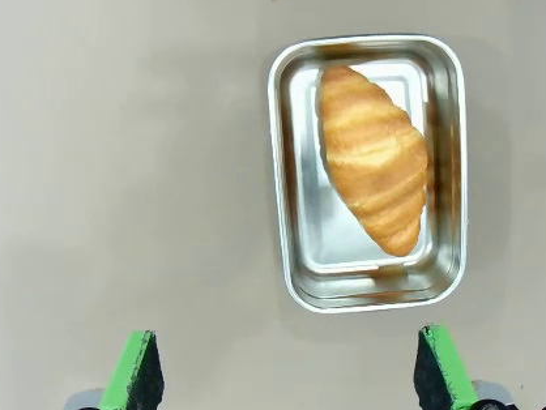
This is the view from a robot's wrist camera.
### Which is the more faraway one, pixel (449, 401) or pixel (476, 325)?
(A) pixel (449, 401)
(B) pixel (476, 325)
B

### Is pixel (94, 345) more remote from the camera than pixel (534, 111)?
(A) Yes
(B) No
A

### If I'm looking through this camera, how far away is pixel (82, 372)?
(A) 416 mm
(B) 675 mm
A

### Estimate, in the real 3D scene, the distance from pixel (238, 111) to pixel (449, 401).
(A) 286 mm
(B) 85 mm
(C) 46 mm
(D) 156 mm
A

### Find the depth of pixel (238, 111).
(A) 352 mm
(B) 694 mm
(C) 494 mm
A

### Give an estimate of the distance between pixel (94, 345) and pixel (534, 111).
(A) 435 mm
(B) 223 mm
A

